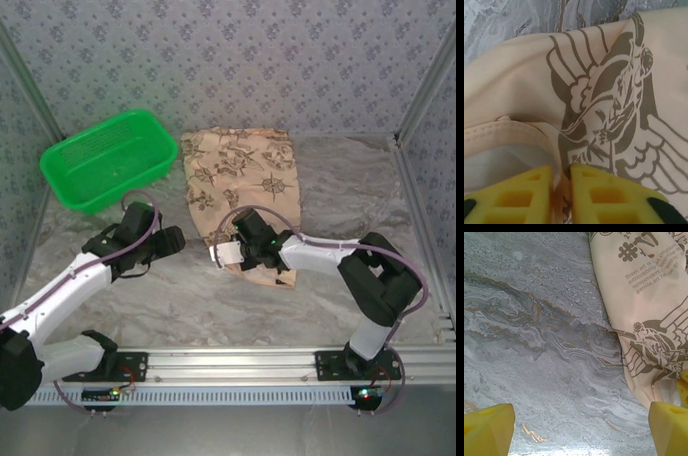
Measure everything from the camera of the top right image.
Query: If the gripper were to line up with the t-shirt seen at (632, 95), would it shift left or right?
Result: right
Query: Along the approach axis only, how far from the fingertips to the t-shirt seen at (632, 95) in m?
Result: 0.042 m
